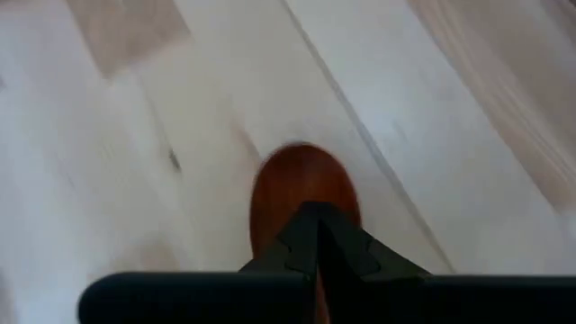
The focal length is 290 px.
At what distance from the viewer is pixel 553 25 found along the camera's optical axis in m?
0.118

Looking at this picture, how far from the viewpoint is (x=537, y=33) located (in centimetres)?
11.8

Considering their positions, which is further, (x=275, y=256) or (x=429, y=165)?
(x=429, y=165)

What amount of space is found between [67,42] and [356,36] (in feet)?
0.434

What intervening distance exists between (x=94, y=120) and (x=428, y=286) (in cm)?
14.5

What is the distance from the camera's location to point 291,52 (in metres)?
0.126

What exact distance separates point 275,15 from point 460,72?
0.081m

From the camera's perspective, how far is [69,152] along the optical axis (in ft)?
0.424

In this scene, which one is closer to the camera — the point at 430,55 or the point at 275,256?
the point at 275,256

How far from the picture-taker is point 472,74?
0.118 meters

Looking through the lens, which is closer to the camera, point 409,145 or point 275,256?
point 275,256

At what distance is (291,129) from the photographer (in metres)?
0.122

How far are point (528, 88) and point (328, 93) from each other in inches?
3.12

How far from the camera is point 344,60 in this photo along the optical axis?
12.4 centimetres

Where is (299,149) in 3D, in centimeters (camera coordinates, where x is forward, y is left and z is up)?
(11.9, -0.4, 0.5)

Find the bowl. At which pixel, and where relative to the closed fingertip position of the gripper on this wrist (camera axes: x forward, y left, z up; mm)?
(271,211), offset (7, 17, -1)

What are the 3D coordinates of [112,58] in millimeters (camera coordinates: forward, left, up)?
(133, 80, 47)

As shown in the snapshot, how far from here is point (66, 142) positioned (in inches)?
5.12
